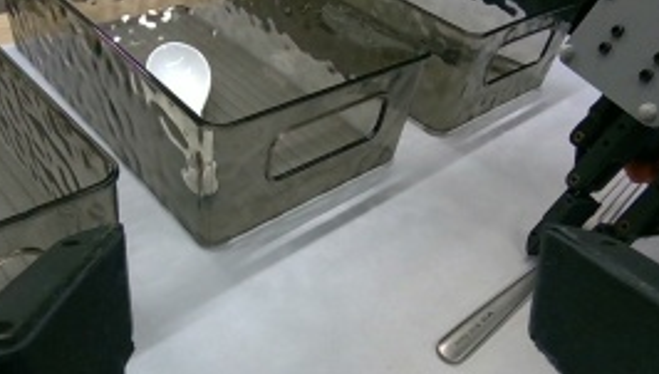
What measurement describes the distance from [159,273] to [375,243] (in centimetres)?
11.6

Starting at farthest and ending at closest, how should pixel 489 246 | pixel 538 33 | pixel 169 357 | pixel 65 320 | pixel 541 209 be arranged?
pixel 538 33
pixel 541 209
pixel 489 246
pixel 169 357
pixel 65 320

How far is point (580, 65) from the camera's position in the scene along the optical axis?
231mm

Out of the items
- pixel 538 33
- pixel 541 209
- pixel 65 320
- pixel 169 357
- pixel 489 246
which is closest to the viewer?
pixel 65 320

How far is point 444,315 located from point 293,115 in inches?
4.80

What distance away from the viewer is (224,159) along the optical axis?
0.236 m

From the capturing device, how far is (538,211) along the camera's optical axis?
344 millimetres

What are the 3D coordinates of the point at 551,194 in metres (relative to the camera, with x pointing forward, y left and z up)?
(0.360, -0.143, -0.005)

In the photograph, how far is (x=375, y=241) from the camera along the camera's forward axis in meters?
0.298

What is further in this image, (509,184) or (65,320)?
(509,184)

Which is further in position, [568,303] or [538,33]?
[538,33]

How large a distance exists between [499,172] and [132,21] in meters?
0.313

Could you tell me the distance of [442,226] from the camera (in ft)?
1.040

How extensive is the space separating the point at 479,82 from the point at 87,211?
28.1 cm

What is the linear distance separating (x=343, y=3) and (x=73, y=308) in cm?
30.6

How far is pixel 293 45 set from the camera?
0.392 metres

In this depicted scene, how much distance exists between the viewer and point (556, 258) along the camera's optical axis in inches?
3.40

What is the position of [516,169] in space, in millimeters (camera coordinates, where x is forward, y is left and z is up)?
(375, -126, 11)

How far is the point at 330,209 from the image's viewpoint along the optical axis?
0.311 m

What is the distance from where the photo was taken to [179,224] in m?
0.281

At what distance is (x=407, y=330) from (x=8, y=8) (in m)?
0.343

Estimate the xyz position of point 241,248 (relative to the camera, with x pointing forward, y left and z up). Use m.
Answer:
(0.275, 0.046, -0.032)

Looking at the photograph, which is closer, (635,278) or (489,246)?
(635,278)
